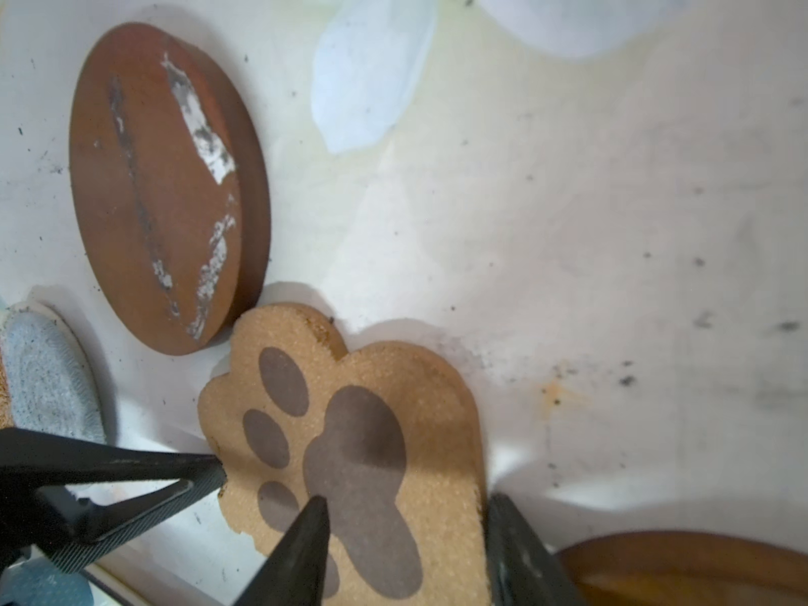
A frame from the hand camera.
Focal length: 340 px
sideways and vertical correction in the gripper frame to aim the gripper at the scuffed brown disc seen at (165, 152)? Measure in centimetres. 8.0 cm to the left; 8.3 cm up
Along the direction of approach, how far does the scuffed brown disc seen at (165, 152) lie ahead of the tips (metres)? 0.067 m
